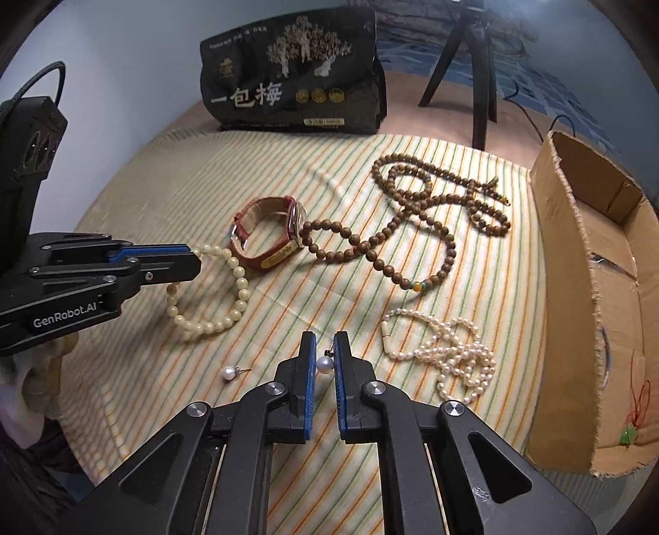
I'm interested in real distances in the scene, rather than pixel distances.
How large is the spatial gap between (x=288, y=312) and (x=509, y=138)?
33.7cm

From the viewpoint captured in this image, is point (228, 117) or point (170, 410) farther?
point (228, 117)

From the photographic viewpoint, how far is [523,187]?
0.18 metres

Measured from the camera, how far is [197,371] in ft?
0.48

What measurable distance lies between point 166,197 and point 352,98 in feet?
0.76

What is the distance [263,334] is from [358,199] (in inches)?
4.88

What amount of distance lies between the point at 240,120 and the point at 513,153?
343 mm

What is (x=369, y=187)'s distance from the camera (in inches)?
7.88

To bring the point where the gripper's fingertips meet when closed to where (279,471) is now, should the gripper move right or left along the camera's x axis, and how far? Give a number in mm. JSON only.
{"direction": "left", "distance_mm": 26}

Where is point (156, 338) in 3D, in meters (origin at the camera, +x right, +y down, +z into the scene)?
(-0.132, 0.051, 0.163)

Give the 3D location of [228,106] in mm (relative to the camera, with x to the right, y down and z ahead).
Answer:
(-124, -216, 259)

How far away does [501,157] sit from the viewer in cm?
21.0

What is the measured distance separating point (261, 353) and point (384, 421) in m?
0.10

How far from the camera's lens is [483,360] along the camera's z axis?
0.390ft

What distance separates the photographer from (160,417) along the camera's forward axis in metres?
0.13

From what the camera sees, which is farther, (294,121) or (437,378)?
(294,121)

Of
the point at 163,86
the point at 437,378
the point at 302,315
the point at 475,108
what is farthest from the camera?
the point at 163,86

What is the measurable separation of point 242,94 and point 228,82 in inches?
1.22

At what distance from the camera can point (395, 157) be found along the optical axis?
0.684 feet

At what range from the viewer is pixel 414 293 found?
0.15 metres

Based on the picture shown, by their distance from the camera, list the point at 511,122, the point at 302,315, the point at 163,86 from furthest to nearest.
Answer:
the point at 163,86 > the point at 511,122 > the point at 302,315

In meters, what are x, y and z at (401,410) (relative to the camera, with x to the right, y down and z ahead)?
(0.022, 0.039, 0.063)

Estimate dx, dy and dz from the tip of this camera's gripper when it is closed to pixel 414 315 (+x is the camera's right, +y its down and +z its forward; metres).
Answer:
(0.051, -0.012, 0.011)

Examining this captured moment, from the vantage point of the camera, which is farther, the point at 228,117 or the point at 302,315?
the point at 228,117

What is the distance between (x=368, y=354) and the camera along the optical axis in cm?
13.6

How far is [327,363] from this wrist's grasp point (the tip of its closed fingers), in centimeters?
1.1

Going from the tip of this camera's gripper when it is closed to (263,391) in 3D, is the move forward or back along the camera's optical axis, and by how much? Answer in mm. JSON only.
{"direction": "back", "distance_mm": 56}
